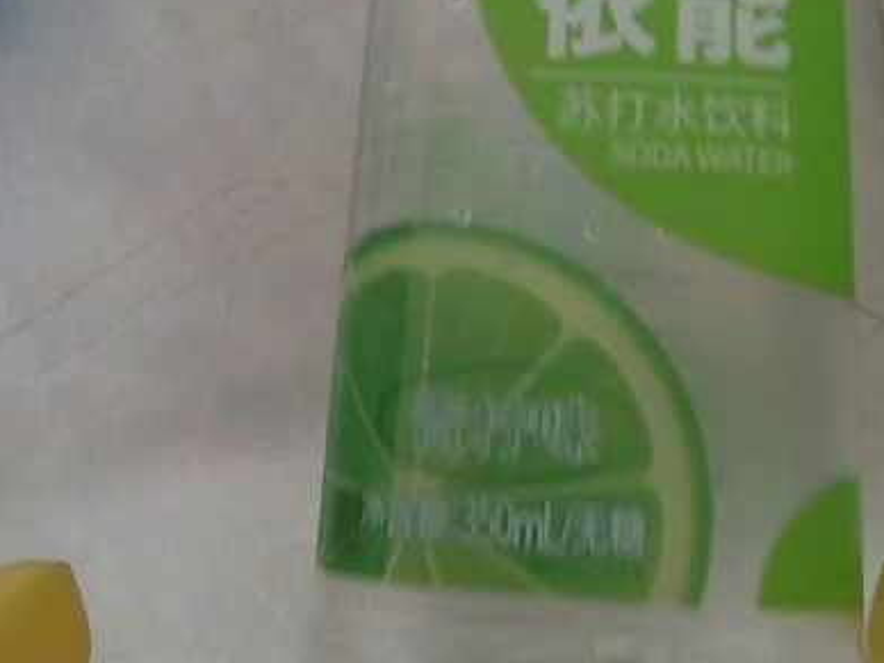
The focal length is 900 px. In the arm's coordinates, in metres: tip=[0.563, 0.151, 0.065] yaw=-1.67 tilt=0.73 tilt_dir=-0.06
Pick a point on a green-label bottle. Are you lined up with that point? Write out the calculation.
Green-label bottle: at (598, 402)
Going straight down, the gripper lands at: (475, 605)
Error right in the picture ≈ 0.012 m
Error up in the picture ≈ 0.019 m
Picture right, in the arm's axes = (cos(yaw), sin(yaw)) = (cos(-1.67), sin(-1.67)) = (-0.099, -0.995)
Picture up, in the arm's axes = (-sin(yaw), cos(yaw)) = (0.995, -0.099)
Move = error right · picture right + error up · picture up = 0.012 · (-0.099, -0.995) + 0.019 · (0.995, -0.099) = (0.018, -0.014) m
Target = tip + move = (0.563, 0.151) + (0.018, -0.014) = (0.581, 0.137) m
Length of the move = √(0.018² + (-0.014)²) = 0.023 m
Lined up (within 0.02 m)? 0.023 ≥ 0.02, so no
